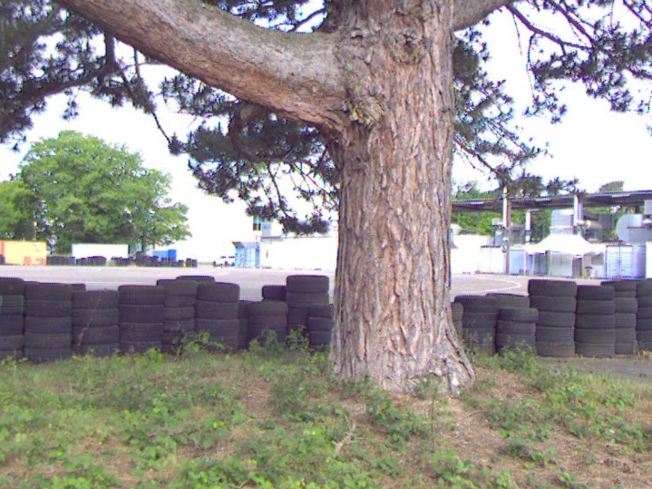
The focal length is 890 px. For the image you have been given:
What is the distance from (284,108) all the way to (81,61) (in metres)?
4.27

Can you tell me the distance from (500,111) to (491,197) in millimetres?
980

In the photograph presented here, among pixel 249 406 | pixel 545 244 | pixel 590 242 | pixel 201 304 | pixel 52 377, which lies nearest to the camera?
pixel 249 406

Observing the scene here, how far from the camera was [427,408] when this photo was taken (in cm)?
590

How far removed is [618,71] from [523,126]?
5.08 meters

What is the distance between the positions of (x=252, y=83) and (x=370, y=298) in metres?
1.78

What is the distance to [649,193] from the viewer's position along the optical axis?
7262cm

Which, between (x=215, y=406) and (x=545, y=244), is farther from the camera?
(x=545, y=244)

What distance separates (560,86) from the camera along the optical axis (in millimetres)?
14340

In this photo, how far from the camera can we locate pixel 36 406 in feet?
21.6

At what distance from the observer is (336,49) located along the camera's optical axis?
678cm

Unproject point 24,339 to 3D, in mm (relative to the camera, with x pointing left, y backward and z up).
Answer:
(3822, -10993, -1159)

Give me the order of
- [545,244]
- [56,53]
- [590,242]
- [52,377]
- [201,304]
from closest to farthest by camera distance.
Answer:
[52,377]
[56,53]
[201,304]
[590,242]
[545,244]

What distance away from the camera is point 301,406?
6.18 metres

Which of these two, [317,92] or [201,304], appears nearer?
[317,92]

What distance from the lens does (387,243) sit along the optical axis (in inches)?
266

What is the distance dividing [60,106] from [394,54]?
6130 mm

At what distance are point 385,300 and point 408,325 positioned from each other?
0.24 meters

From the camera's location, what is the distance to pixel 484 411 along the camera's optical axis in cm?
624

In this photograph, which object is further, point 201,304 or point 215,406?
point 201,304

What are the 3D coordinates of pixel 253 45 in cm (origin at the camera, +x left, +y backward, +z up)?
(55, -661, 141)

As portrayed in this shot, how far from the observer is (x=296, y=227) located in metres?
15.1

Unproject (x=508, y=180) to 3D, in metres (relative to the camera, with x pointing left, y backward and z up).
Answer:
(-2.12, -10.76, 0.73)
